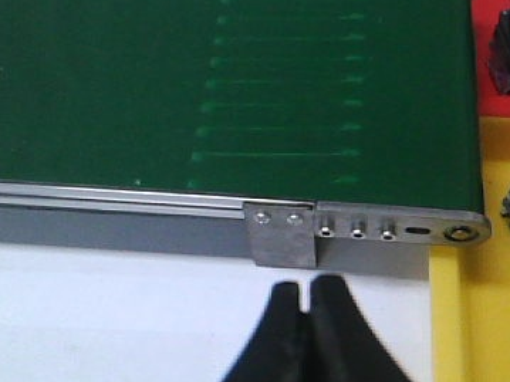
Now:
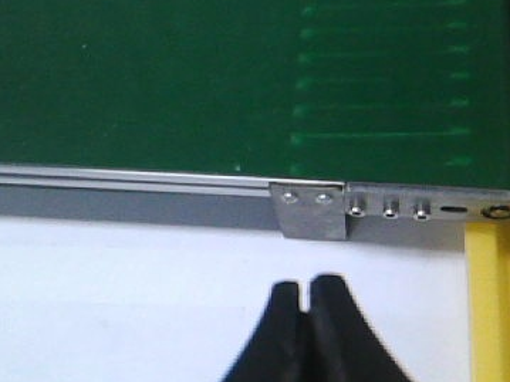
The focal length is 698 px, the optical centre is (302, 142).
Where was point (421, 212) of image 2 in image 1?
[387, 232]
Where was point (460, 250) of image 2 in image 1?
[424, 278]
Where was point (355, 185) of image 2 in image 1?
[325, 204]
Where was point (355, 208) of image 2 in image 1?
[325, 228]
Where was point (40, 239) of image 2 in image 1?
[13, 262]
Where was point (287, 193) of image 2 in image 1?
[260, 213]
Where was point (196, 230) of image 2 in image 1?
[168, 256]
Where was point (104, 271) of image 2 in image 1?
[75, 295]
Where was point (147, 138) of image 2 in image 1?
[124, 159]
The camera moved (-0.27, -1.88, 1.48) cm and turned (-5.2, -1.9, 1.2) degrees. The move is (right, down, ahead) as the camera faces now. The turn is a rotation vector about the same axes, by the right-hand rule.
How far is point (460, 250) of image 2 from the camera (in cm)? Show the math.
In image 1: (424, 278)
Lens distortion: small
Without the rotation = (424, 278) rotated by (5.2, 1.9, -1.2) degrees = (448, 211)
Parallax in y = 211 − 250 = -39 px
Pixels from centre = 211 − 142 = 69 px
Depth = (focal length × move down − pixels from centre × move ahead) / parallax = (698 × (-1.88) − 69 × 1.48) / (-39) = (-1312.24 − 102.12) / (-39) = -1414.36 / (-39) = 36.3 cm
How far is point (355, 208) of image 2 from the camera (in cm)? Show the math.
In image 1: (325, 228)
Lens distortion: small
Without the rotation = (325, 228) rotated by (5.2, 1.9, -1.2) degrees = (349, 164)
Parallax in y = 164 − 208 = -44 px
Pixels from centre = 164 − 142 = 22 px
Depth = (focal length × move down − pixels from centre × move ahead) / parallax = (698 × (-1.88) − 22 × 1.48) / (-44) = (-1312.24 − 32.56) / (-44) = -1344.8 / (-44) = 30.6 cm
